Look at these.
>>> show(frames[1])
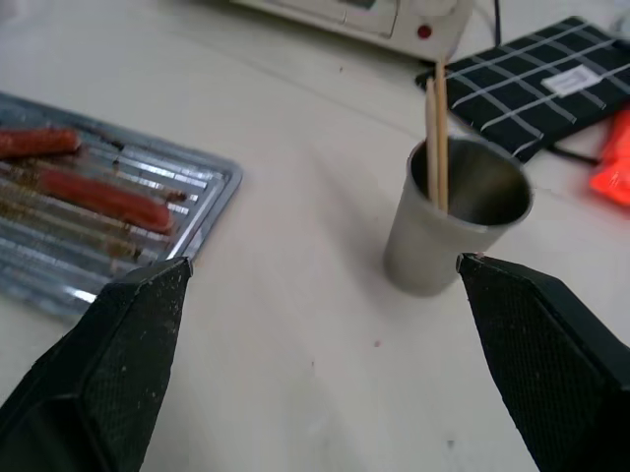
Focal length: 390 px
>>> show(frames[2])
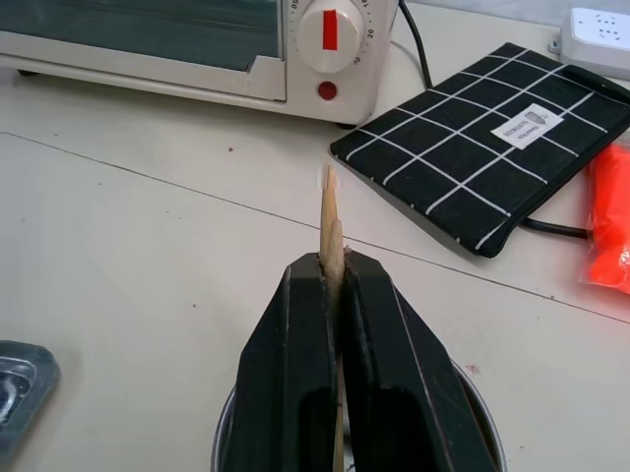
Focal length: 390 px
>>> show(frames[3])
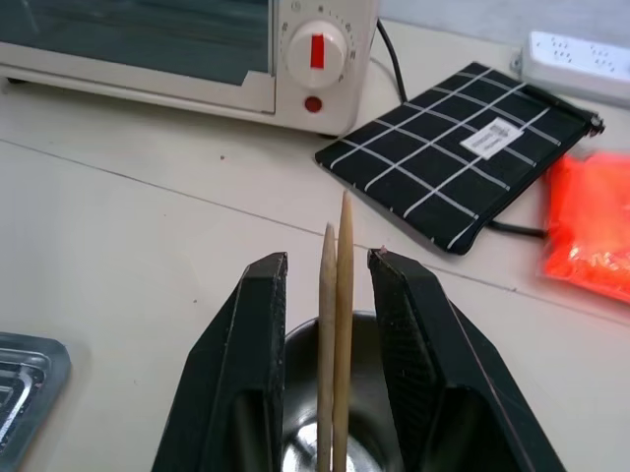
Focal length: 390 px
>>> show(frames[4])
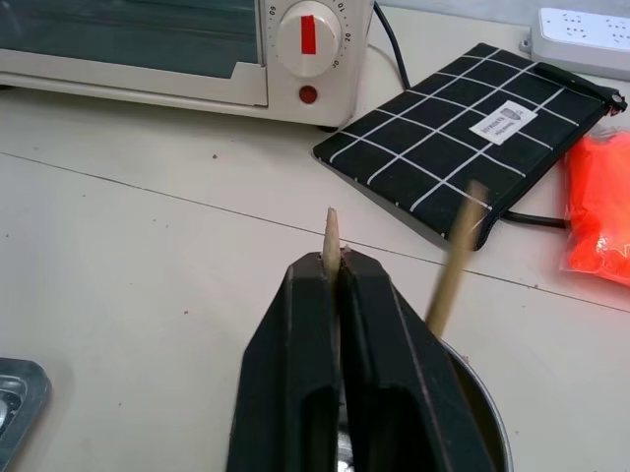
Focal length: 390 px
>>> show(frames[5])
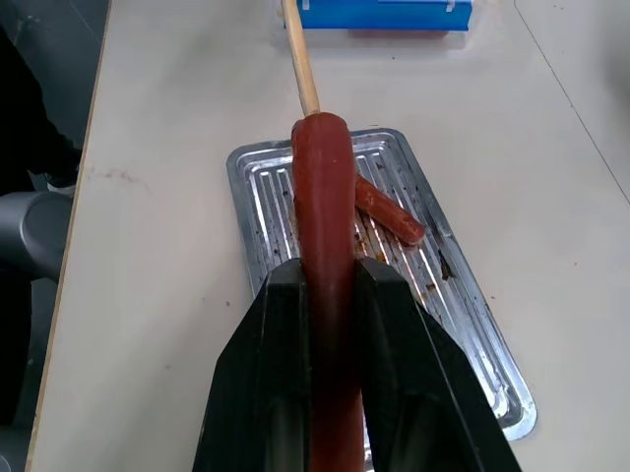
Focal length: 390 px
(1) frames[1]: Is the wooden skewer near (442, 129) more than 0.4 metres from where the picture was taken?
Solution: no
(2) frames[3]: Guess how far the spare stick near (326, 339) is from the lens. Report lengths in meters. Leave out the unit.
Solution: 0.096
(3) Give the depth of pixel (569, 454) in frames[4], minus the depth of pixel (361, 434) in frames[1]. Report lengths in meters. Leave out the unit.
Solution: -0.037
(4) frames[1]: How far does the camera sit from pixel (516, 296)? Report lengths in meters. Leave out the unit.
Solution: 0.077
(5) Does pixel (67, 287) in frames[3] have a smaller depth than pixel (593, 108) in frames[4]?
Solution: yes
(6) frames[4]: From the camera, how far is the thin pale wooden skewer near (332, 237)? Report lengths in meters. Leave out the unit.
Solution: 0.092
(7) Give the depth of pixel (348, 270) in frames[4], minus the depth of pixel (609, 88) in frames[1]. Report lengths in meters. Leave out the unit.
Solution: -0.283
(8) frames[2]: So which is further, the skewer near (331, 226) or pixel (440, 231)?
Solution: pixel (440, 231)
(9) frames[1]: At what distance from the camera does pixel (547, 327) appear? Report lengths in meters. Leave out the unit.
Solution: 0.068
